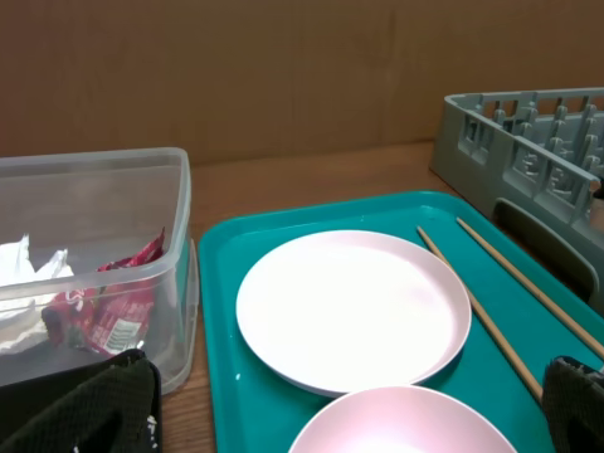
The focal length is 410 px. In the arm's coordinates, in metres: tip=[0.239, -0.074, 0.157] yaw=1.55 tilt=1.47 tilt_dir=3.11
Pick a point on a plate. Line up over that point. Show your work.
Plate: at (355, 308)
Where the gripper would land: below the picture
Error right in the picture ≈ 0.014 m
Error up in the picture ≈ 0.193 m
Picture right, in the arm's axes = (cos(yaw), sin(yaw)) = (cos(1.55), sin(1.55)) = (0.021, 1.000)
Picture up, in the arm's axes = (-sin(yaw), cos(yaw)) = (-1.000, 0.021)
Move = error right × picture right + error up × picture up = 0.014 × (0.021, 1.000) + 0.193 × (-1.000, 0.021) = (-0.193, 0.018) m
New position = tip + move = (0.239, -0.074) + (-0.193, 0.018) = (0.046, -0.056) m
Length of the move = √((-0.193)² + 0.018²) = 0.194 m
Lined up before the move (within 0.02 m)? 0.194 ≥ 0.02, so no
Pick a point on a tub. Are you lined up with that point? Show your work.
Tub: at (72, 239)
Where the gripper would land: below the picture
Error right in the picture ≈ -0.249 m
Error up in the picture ≈ 0.250 m
Picture right, in the arm's axes = (cos(yaw), sin(yaw)) = (cos(1.55), sin(1.55)) = (0.021, 1.000)
Picture up, in the arm's axes = (-sin(yaw), cos(yaw)) = (-1.000, 0.021)
Move = error right × picture right + error up × picture up = -0.249 × (0.021, 1.000) + 0.250 × (-1.000, 0.021) = (-0.255, -0.244) m
New position = tip + move = (0.239, -0.074) + (-0.255, -0.244) = (-0.016, -0.318) m
Length of the move = √((-0.255)² + (-0.244)²) = 0.353 m
Lined up (within 0.02 m)? 0.353 ≥ 0.02, so no
